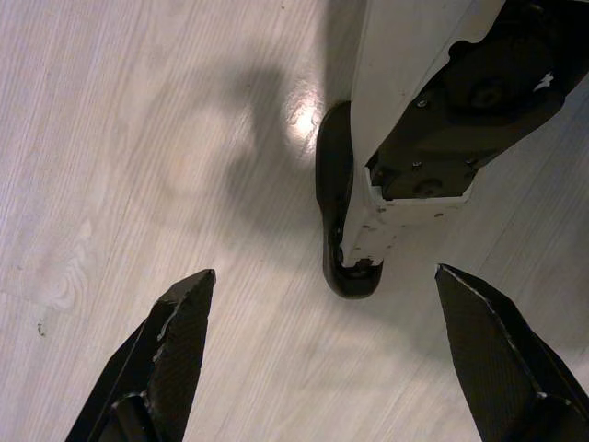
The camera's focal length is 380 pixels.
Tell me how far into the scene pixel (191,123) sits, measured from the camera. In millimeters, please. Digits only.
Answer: 425
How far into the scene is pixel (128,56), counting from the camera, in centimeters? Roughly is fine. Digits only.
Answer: 40
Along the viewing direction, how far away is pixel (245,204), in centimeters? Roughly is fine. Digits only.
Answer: 45
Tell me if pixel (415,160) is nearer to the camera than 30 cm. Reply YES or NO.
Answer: YES
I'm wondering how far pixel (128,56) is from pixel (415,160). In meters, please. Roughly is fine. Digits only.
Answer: 0.34
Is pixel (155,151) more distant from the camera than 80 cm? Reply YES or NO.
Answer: NO
